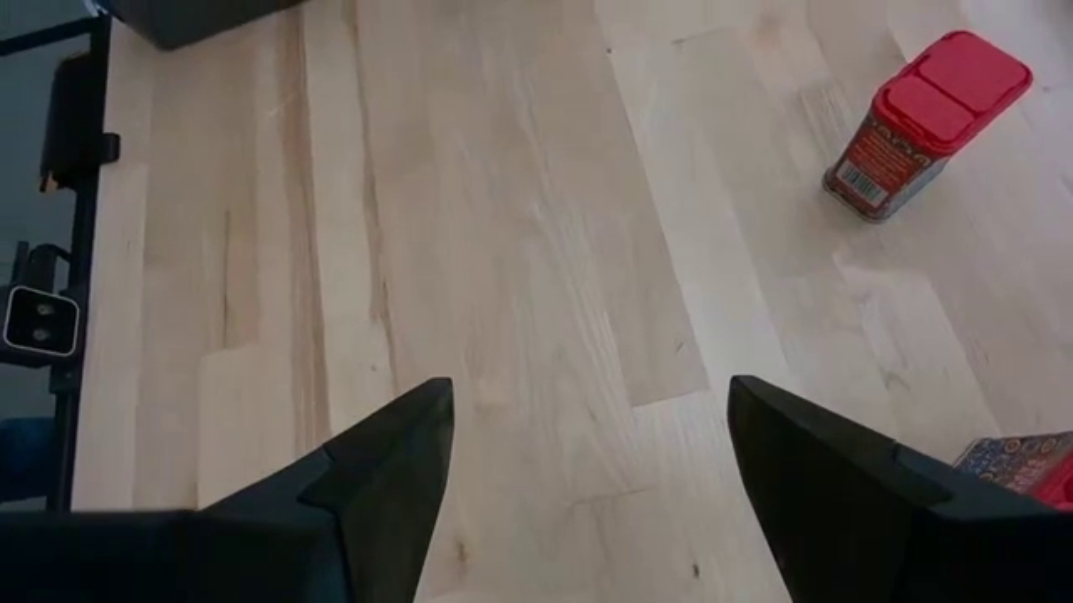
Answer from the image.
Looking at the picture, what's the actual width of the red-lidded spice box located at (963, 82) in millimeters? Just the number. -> 48
